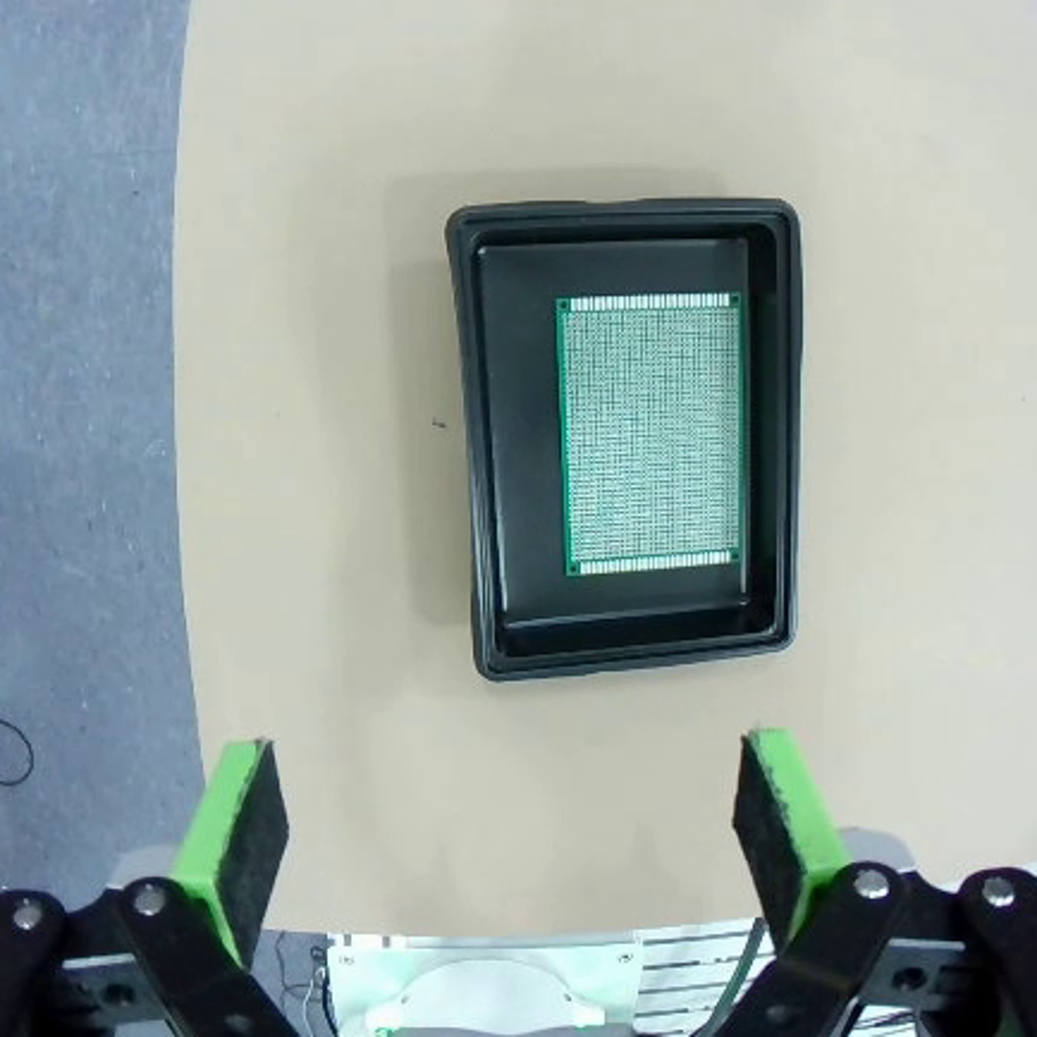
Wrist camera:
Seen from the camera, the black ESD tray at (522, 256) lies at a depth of 33.8 cm.
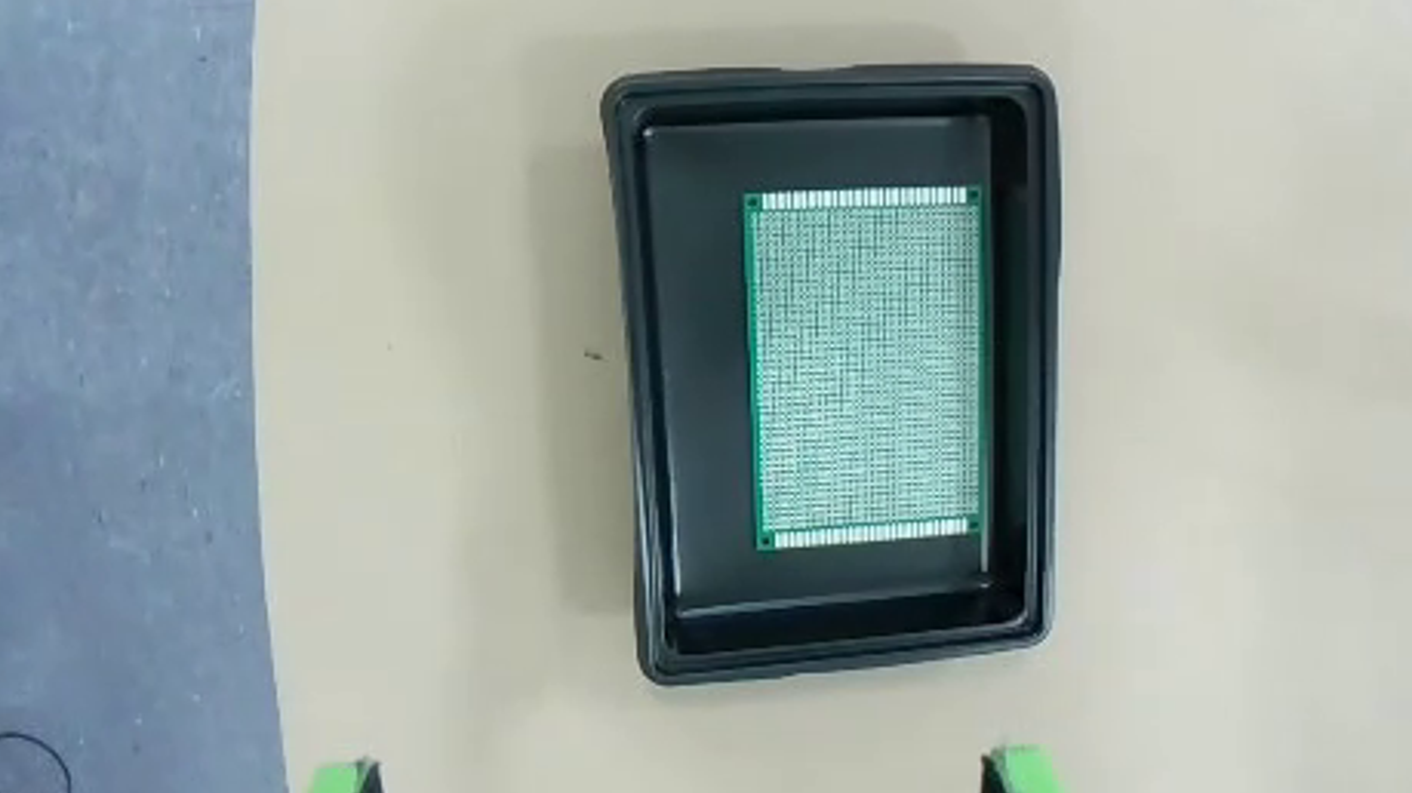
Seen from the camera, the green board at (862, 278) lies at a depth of 35.3 cm.
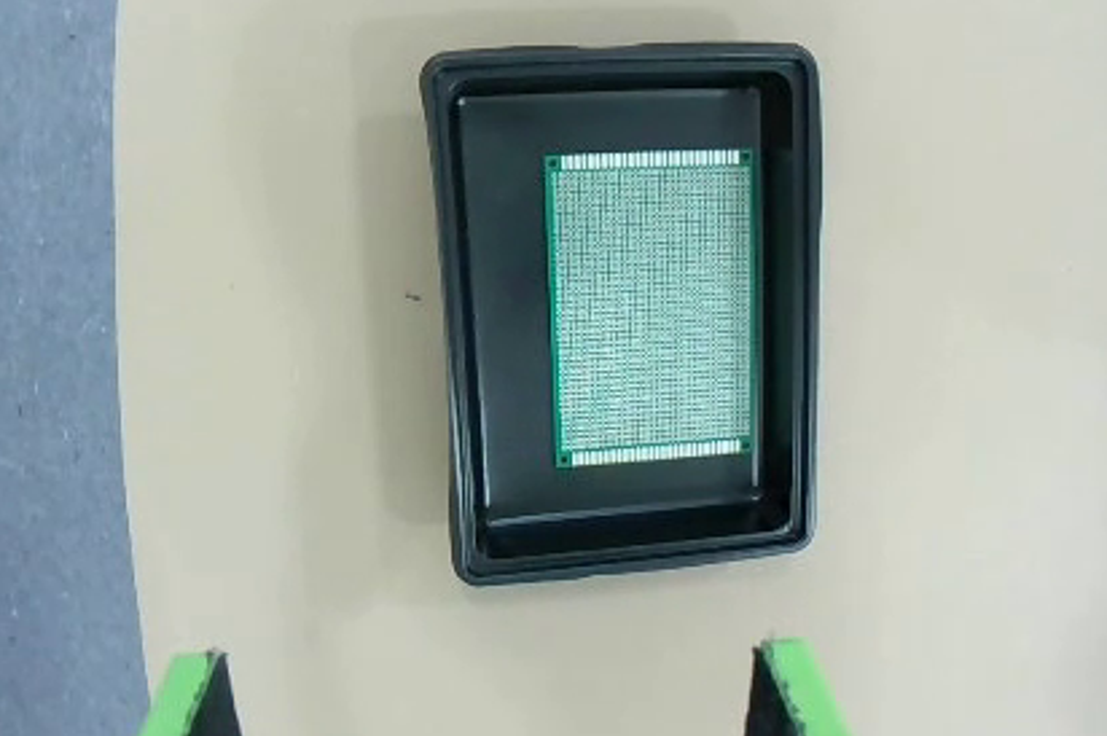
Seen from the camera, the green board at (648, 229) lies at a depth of 35.3 cm.
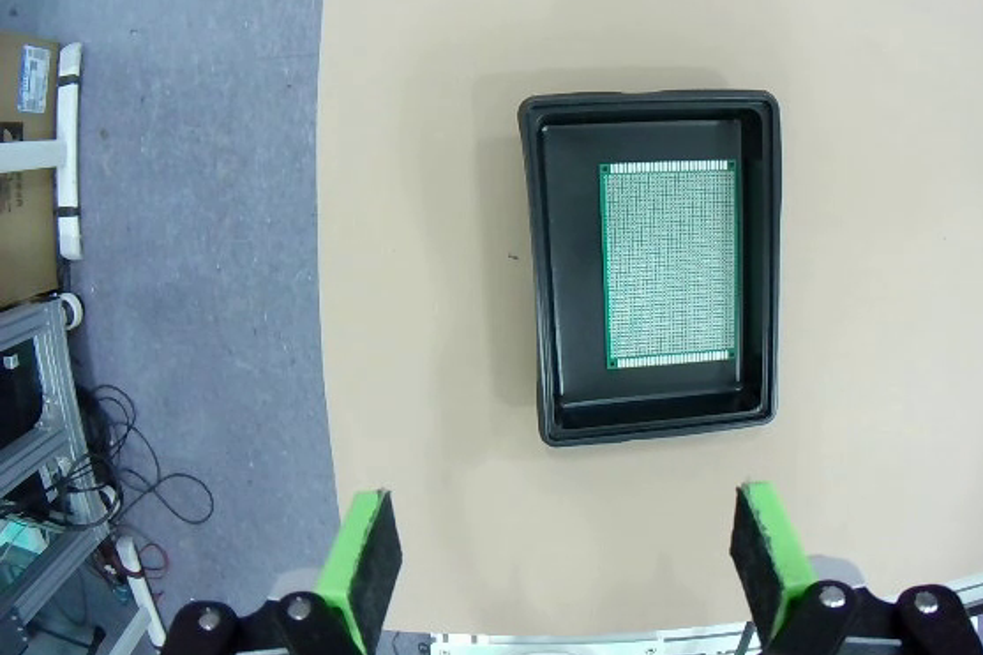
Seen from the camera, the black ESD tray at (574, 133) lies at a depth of 33.8 cm.
